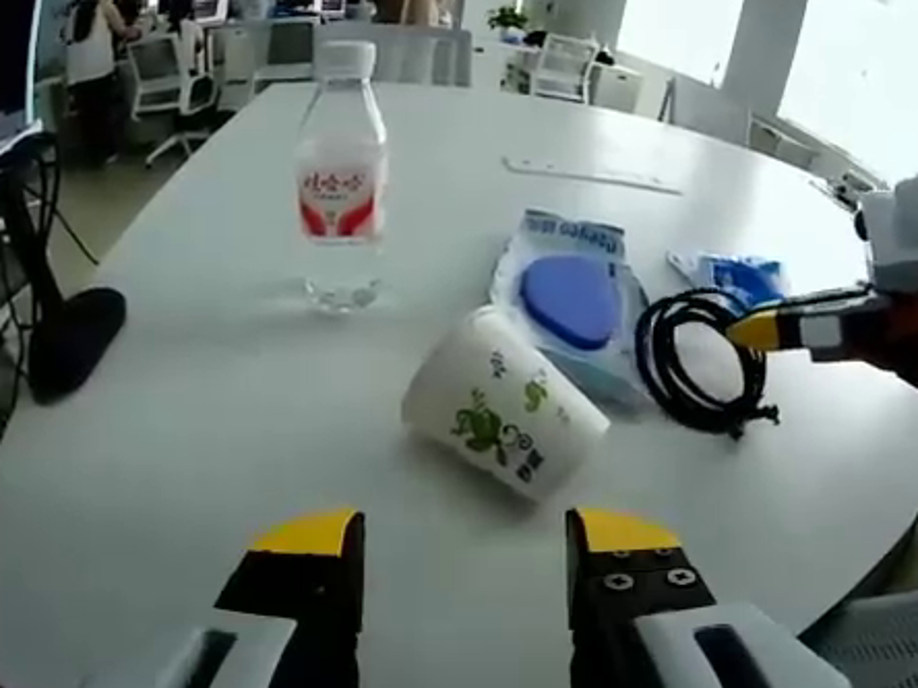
[request] What's the minimum gripper opening that fits around the white paper cup at (x=501, y=428)? Measure in millimetres.
[reply] 82 millimetres.
[request] Distance from camera: which is greater, the large white round bench at (x=205, y=451) or the blue tissue pack at (x=739, y=275)?
[reply] The blue tissue pack.
